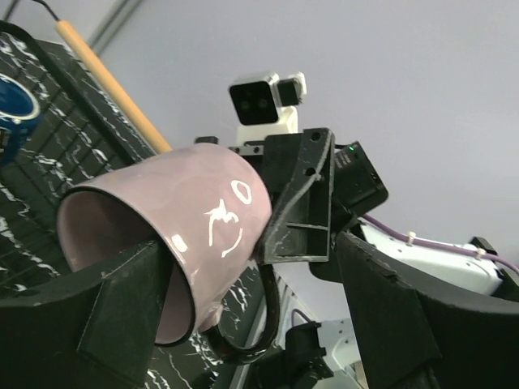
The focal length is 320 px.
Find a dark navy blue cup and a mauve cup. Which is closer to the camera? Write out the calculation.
Dark navy blue cup: pixel (20, 113), depth ≈ 36.4 cm
Mauve cup: pixel (199, 196), depth ≈ 14.5 cm
Depths: 14.5 < 36.4
Closer to the camera: mauve cup
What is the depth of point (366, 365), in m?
0.109
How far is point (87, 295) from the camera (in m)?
0.072
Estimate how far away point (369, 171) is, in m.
0.310
